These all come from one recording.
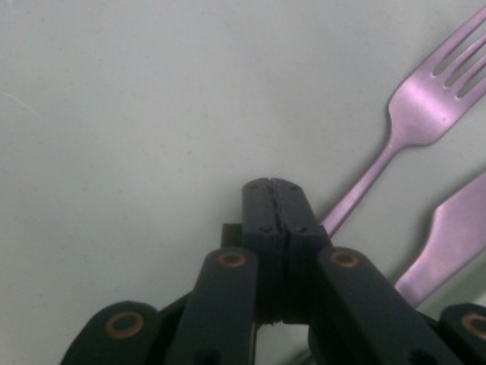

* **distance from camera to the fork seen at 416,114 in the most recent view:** 12.1 cm
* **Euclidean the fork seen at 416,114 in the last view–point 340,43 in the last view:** 3.8 cm
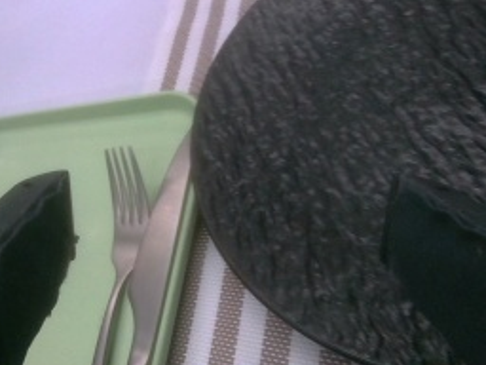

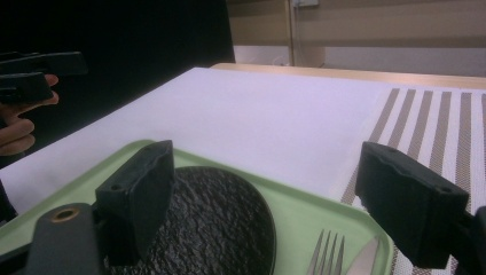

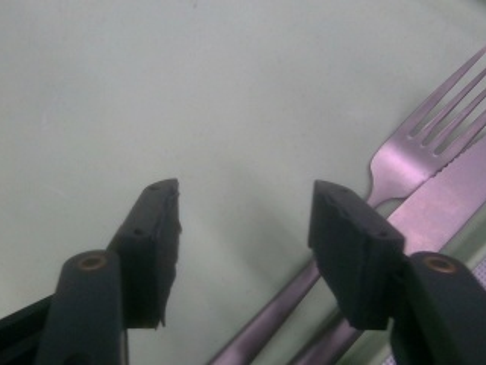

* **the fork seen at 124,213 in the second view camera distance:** 22.1 cm
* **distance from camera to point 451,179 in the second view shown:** 16.1 cm
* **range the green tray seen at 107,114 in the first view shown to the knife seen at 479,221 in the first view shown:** 13.3 cm
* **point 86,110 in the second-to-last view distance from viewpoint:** 75.9 cm
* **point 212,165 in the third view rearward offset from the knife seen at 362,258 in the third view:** 12.4 cm
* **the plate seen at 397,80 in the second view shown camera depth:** 18.6 cm
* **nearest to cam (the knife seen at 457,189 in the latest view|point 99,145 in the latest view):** the knife seen at 457,189 in the latest view
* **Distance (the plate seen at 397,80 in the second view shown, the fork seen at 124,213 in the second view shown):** 14.9 cm
